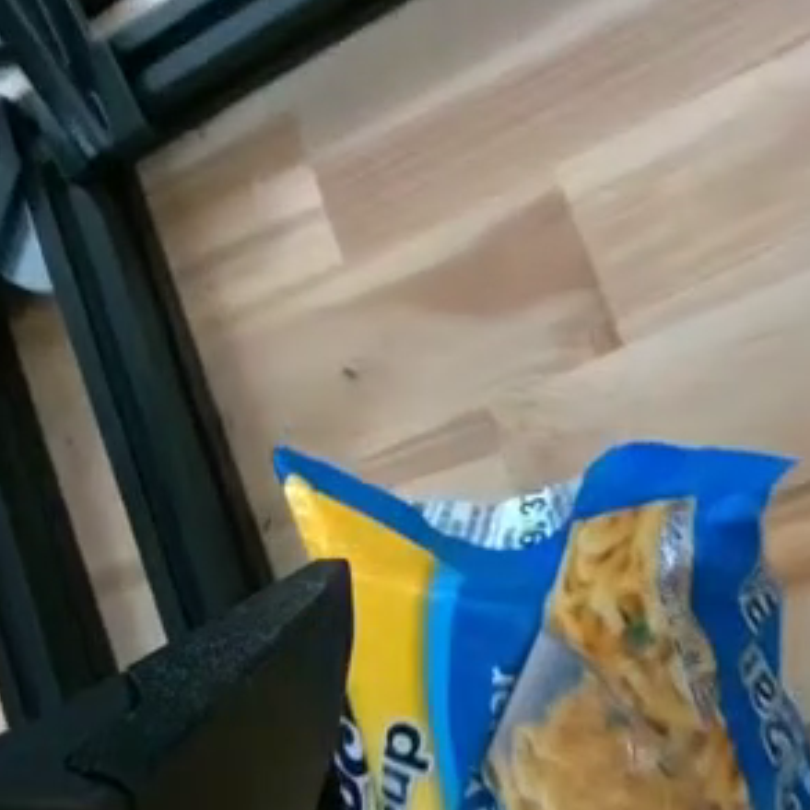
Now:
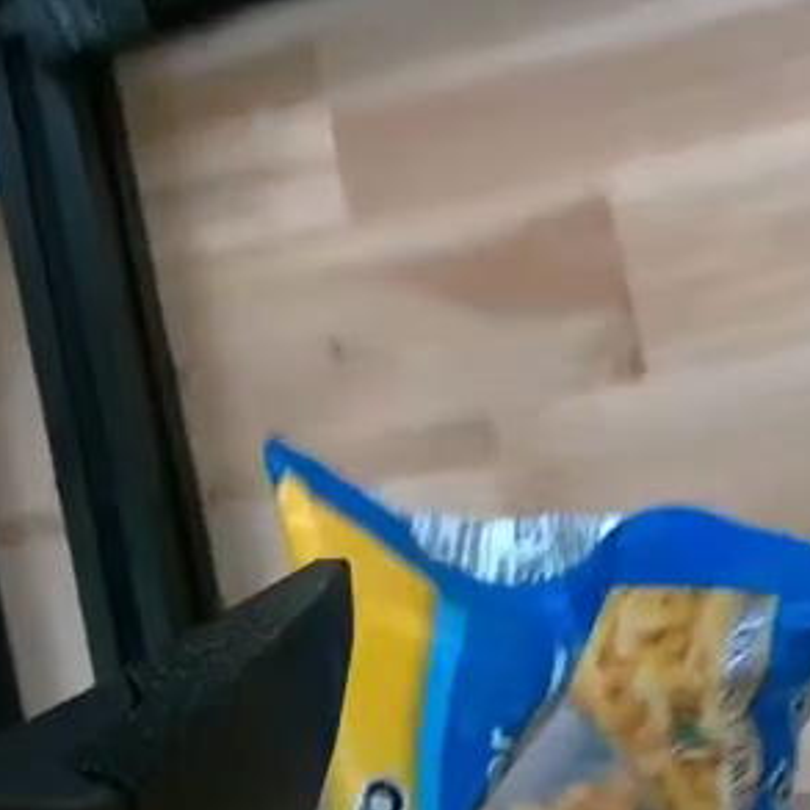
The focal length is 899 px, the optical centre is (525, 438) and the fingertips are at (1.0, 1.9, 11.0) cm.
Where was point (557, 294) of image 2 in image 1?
[529, 287]
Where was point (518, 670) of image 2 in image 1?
[517, 617]
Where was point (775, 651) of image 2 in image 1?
[700, 543]
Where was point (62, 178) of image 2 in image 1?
[101, 269]
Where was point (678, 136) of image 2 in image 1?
[618, 122]
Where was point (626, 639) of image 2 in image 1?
[583, 564]
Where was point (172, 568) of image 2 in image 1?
[237, 590]
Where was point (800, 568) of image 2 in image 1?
[725, 471]
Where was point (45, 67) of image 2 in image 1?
[73, 180]
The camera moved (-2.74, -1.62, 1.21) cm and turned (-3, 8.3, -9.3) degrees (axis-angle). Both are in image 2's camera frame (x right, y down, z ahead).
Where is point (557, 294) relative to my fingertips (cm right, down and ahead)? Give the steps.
Same point in image 1: (529, 287)
Lens distortion: small
With the camera's turn undone = (529, 287) rotated by (3, -8.3, 9.3) degrees = (427, 229)
Parallax in x = 427 - 557 = -130 px
Pixels from centre = 427 - 525 = -98 px
Depth = (focal length * move right - pixels from centre * move ahead) / parallax = (899 * (-2.74) - (-98) * 1.21) / (-130) = (-2463.26 - (-118.58)) / (-130) = -2344.68 / (-130) = 18.0 cm
Right of the camera = (x - centre x) * depth / focal length = (557 - 525) * 18.0 / 899 = 0.6 cm
Down from the camera = (y - centre y) * depth / focal length = (294 - 438) * 18.0 / 899 = -2.9 cm
From the fingertips = (right, down, depth) - fingertips = (0.6, -2.9, 18.0) - (1.0, 1.9, 11.0) = (-0.4, -4.8, 7.0) cm
Between the fingers? no
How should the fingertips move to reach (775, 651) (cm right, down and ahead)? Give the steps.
Same point in image 1: (700, 543)
Lens distortion: small
With the camera's turn undone = (700, 543) rotated by (3, -8.3, 9.3) degrees = (553, 510)
Parallax in x = 553 - 775 = -222 px
Pixels from centre = 553 - 525 = 28 px
Depth = (focal length * move right - pixels from centre * move ahead) / parallax = (899 * (-2.74) - 28 * 1.21) / (-222) = (-2463.26 - 33.88) / (-222) = -2497.14 / (-222) = 11.2 cm
Right of the camera = (x - centre x) * depth / focal length = (775 - 525) * 11.2 / 899 = 3.1 cm
Down from the camera = (y - centre y) * depth / focal length = (651 - 438) * 11.2 / 899 = 2.7 cm
From the fingertips = (right, down, depth) - fingertips = (3.1, 2.7, 11.2) - (1.0, 1.9, 11.0) = (2.1, 0.8, 0.2) cm
Between the fingers? maybe
